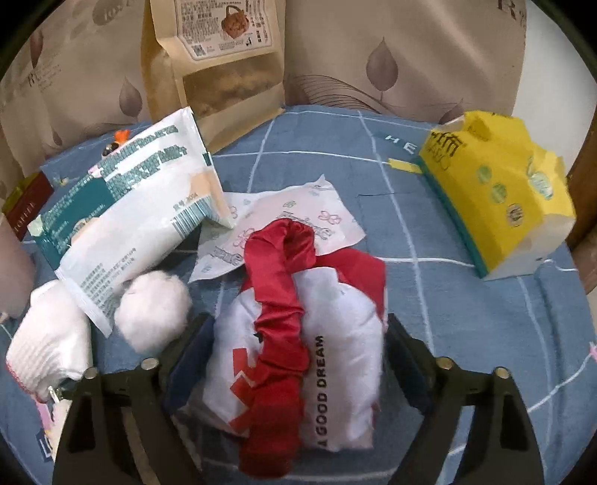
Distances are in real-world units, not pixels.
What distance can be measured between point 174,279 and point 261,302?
5.1 centimetres

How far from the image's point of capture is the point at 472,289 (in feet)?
0.419

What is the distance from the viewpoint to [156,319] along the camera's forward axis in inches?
3.35

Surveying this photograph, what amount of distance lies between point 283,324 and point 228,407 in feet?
0.136

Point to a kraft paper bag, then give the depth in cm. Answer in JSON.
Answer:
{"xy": [224, 75], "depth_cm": 17.0}

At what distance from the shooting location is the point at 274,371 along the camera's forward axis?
0.076 meters

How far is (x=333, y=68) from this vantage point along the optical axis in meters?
0.259

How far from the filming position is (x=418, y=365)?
0.221 ft

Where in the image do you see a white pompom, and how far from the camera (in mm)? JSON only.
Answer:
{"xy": [153, 310], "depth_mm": 86}

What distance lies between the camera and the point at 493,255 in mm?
119

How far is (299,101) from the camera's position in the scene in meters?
0.307

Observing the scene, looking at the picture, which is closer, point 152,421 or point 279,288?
point 152,421

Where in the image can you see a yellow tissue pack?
(493, 187)

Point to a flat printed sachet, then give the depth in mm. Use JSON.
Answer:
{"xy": [299, 209], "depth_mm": 139}

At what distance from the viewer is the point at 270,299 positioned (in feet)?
0.285

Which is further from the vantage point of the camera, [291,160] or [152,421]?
[291,160]

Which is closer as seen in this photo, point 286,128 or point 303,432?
point 303,432

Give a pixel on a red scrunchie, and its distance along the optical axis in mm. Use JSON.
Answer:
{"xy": [280, 299], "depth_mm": 87}

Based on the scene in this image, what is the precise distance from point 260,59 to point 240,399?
1.025 ft

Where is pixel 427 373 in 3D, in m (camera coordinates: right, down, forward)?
(0.045, 0.042, 0.063)

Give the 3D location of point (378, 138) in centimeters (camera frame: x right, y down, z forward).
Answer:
(9.8, -13.8, 24.1)

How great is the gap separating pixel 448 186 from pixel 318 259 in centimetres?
15.0
